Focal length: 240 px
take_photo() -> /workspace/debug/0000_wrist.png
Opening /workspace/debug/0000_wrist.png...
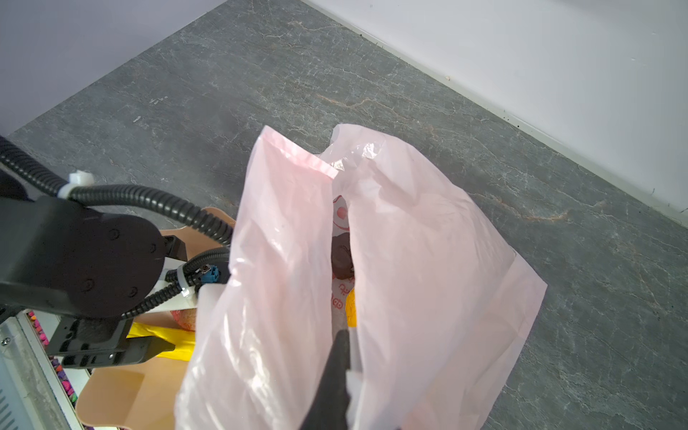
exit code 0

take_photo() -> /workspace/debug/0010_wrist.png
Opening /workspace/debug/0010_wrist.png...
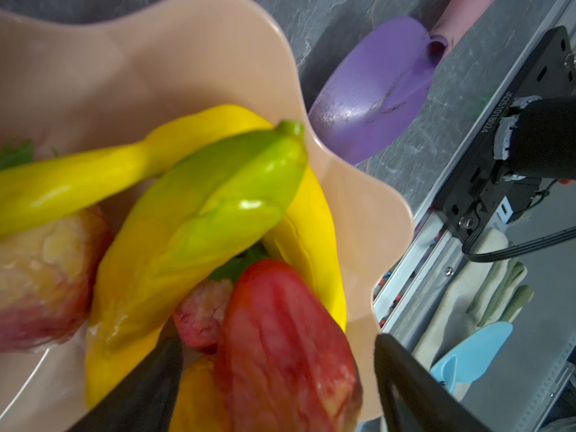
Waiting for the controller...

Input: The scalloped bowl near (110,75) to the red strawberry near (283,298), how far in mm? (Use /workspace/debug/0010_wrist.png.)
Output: 88 millimetres
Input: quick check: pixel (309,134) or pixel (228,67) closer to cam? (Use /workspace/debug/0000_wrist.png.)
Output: Pixel (309,134)
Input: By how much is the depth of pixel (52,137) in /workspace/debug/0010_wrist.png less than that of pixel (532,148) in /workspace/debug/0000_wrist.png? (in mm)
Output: 355 millimetres
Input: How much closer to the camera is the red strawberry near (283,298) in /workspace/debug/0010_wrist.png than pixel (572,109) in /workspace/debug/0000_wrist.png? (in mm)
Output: 304 millimetres
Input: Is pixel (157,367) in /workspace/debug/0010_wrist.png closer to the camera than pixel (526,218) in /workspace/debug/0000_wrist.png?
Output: Yes
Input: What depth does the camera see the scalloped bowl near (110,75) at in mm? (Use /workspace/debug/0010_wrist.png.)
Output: 71 millimetres
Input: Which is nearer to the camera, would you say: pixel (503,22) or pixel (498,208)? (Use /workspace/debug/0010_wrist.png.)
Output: Pixel (503,22)
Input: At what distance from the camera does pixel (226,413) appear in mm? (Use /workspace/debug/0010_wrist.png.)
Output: 76 millimetres
